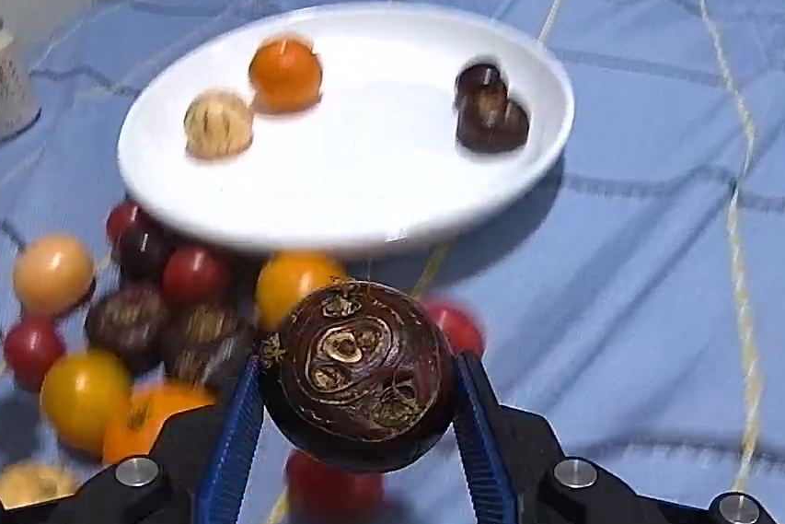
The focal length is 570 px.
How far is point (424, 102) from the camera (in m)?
0.345
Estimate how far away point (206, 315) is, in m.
0.217
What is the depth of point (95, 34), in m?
0.530
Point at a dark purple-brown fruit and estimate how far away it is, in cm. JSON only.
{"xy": [357, 378], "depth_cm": 10.5}
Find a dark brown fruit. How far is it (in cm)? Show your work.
Pixel: (490, 129)
Edge pixels: (457, 118), (529, 132)
Apparent span = √((529 - 457)² + (132 - 118)²) = 73 px
Real span ≈ 3.9 cm
Distance = focal length · real span / apparent span = 570 · 3.9 / 73 = 30.5 cm
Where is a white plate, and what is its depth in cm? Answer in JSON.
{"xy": [367, 170], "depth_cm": 30.0}
